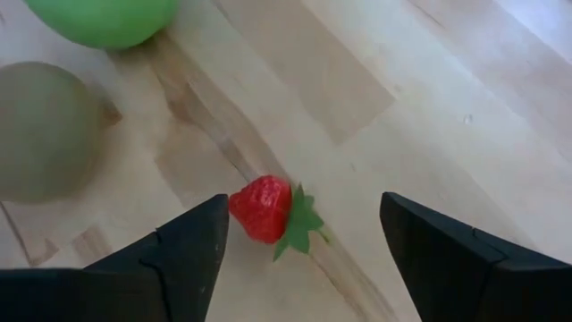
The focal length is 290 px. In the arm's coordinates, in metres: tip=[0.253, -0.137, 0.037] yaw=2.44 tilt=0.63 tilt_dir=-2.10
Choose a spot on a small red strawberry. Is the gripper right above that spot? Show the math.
Small red strawberry: at (263, 207)
Where the gripper would land: (314, 214)
Offset right in the image ≈ -0.022 m
Offset up in the image ≈ 0.003 m
Image right, in the arm's axes = (cos(yaw), sin(yaw)) = (cos(2.44), sin(2.44)) = (-0.764, 0.645)
Image up, in the arm's axes = (-sin(yaw), cos(yaw)) = (-0.645, -0.764)
Move = offset right × image right + offset up × image up = -0.022 × (-0.764, 0.645) + 0.003 × (-0.645, -0.764) = (0.015, -0.016) m
Goal = tip + move = (0.253, -0.137) + (0.015, -0.016) = (0.268, -0.153) m
Distance to move = √(0.015² + (-0.016)²) = 0.022 m
Lined up (within 0.02 m)? 0.022 ≥ 0.02, so no
